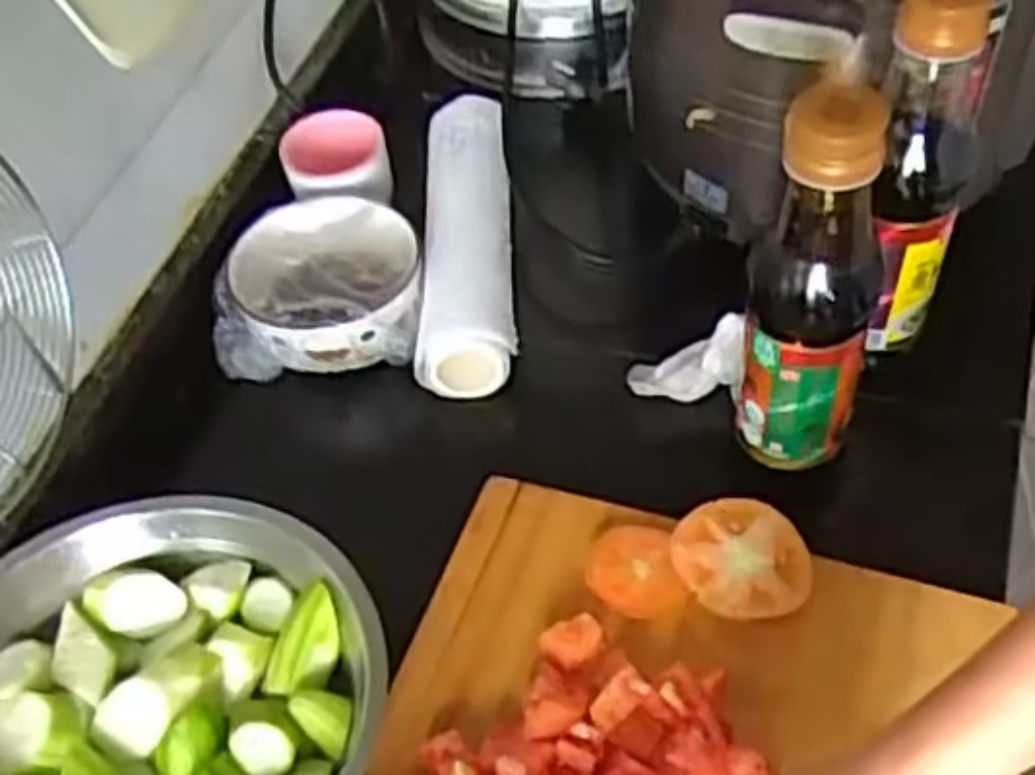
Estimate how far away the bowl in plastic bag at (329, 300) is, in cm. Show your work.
Edges: (214, 288), (419, 288)
Real span ≈ 13.3 cm
Span in pixels = 419 - 214 = 205 px
Focal length ≈ 1120 px
Distance = focal length · real span / span in pixels = 1120 · 13.3 / 205 = 72.7 cm
